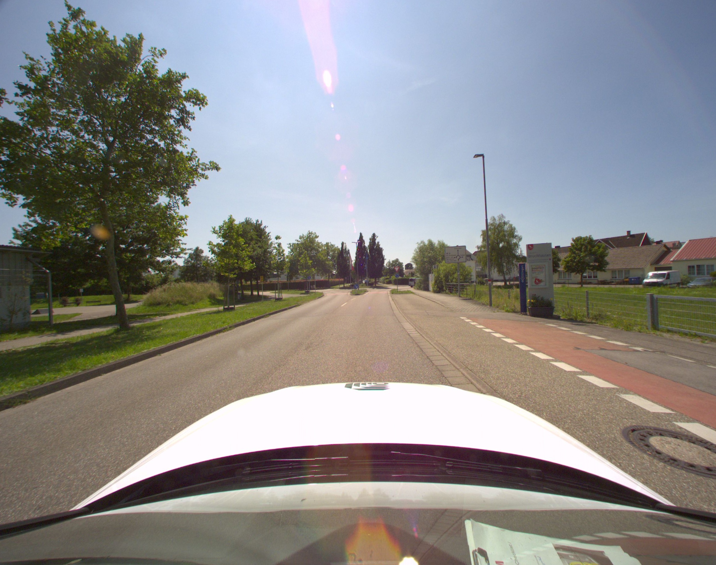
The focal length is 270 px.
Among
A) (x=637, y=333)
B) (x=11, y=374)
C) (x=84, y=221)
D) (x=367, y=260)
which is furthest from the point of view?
(x=367, y=260)

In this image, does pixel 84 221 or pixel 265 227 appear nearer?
pixel 84 221

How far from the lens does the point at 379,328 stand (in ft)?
28.9

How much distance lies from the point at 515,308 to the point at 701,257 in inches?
1909

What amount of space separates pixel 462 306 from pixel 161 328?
14432 millimetres

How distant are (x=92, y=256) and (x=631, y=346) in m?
27.3

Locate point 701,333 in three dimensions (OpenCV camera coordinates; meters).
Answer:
(8.93, 1.38, 7.07)

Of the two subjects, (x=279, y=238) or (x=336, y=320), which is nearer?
(x=336, y=320)

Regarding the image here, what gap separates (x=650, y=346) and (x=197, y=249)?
67118mm

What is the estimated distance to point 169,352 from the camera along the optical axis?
6.65m

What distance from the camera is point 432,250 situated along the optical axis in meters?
34.9

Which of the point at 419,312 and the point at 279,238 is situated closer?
the point at 419,312

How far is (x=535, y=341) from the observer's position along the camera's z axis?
22.4ft

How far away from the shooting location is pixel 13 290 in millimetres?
13994

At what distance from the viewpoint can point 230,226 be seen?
66.9 ft

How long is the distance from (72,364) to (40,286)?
729 inches

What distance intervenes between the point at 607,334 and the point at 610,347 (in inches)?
81.1

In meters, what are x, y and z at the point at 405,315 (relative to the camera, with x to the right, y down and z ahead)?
(1.87, 1.51, 11.80)

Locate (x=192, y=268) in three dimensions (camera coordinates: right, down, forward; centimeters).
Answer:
(-3479, -259, 5451)

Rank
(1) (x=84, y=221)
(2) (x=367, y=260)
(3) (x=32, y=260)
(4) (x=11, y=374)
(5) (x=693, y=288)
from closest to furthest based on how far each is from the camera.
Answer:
1. (4) (x=11, y=374)
2. (1) (x=84, y=221)
3. (3) (x=32, y=260)
4. (5) (x=693, y=288)
5. (2) (x=367, y=260)

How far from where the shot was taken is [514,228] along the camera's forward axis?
54.0 meters

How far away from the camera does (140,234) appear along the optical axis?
17.6 m

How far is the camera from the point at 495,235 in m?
50.0
